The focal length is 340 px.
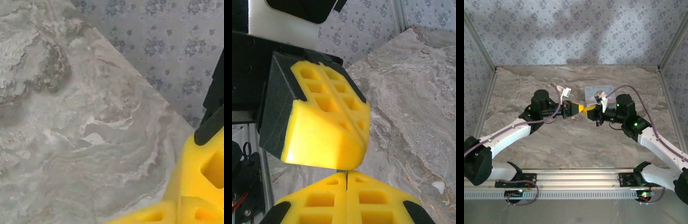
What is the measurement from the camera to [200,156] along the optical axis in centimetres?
11.1

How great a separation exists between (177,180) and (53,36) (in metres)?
0.487

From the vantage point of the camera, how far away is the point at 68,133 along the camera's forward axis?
0.464 meters

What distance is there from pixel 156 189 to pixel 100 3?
16.09 inches

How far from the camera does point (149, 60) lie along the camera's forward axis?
2.371 ft

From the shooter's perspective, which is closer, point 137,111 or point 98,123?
point 98,123

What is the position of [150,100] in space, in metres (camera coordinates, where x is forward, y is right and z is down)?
(0.635, 0.072, -0.021)

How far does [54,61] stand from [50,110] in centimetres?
9.6

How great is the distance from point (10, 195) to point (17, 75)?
16.7 cm

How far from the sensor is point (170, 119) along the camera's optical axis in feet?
2.108

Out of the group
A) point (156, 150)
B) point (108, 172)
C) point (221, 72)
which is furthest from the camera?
point (156, 150)

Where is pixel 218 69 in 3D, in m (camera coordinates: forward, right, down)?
(0.157, 0.051, -0.020)

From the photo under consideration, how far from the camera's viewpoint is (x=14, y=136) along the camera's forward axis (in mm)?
411

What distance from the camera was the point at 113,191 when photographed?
454mm

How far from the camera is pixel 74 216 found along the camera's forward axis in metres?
0.397

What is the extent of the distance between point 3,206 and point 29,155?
6.8 centimetres

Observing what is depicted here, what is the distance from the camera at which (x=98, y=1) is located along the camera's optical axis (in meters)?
0.711

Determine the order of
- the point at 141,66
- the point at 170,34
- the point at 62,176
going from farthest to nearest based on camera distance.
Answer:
the point at 141,66 → the point at 170,34 → the point at 62,176

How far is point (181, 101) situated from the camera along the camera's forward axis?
0.735 metres

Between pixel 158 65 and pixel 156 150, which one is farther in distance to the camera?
pixel 158 65

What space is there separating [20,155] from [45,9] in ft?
0.968

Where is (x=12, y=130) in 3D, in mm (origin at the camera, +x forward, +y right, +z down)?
(414, -111, 20)

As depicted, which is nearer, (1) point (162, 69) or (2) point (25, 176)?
(2) point (25, 176)
